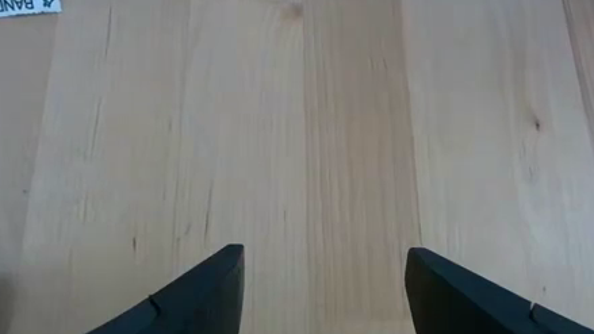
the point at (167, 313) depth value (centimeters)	6.7
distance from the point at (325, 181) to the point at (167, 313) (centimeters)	10.6
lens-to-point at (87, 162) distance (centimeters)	14.6
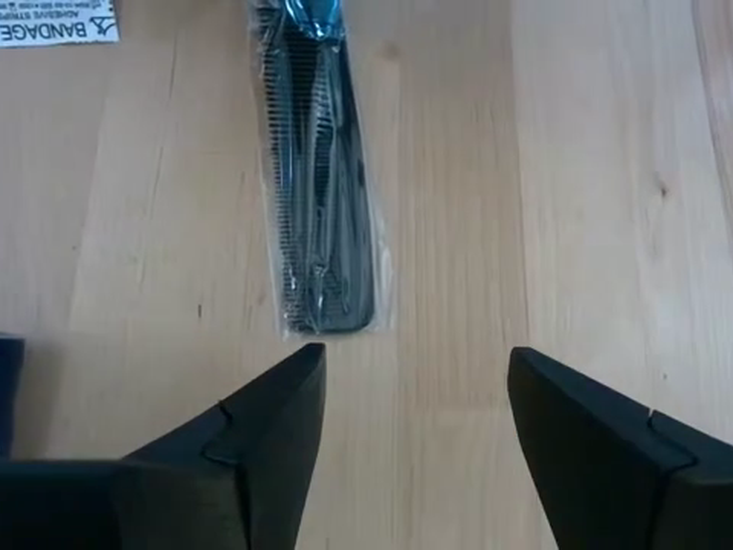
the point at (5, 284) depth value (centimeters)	13.2
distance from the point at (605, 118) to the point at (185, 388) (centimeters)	18.4
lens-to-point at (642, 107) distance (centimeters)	20.4
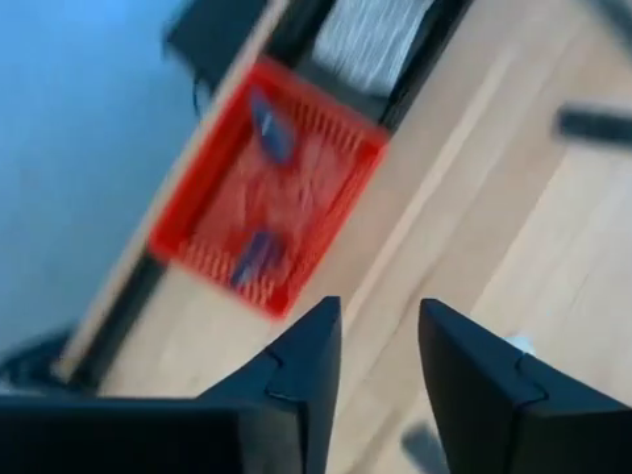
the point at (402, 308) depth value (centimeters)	35.8
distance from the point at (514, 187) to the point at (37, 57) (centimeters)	130.7
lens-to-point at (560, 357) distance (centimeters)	35.7
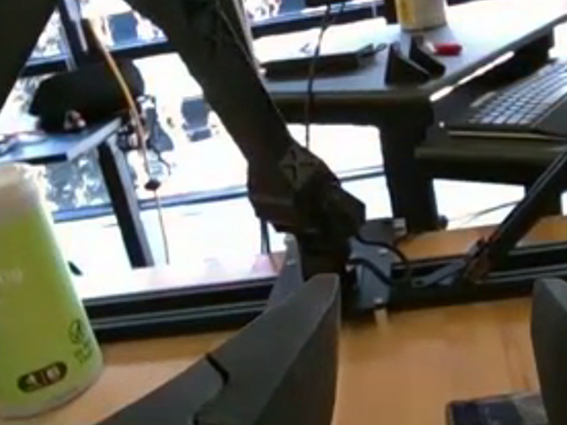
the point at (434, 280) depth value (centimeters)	65.5
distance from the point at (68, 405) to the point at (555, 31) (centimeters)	113.7
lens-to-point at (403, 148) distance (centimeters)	94.7
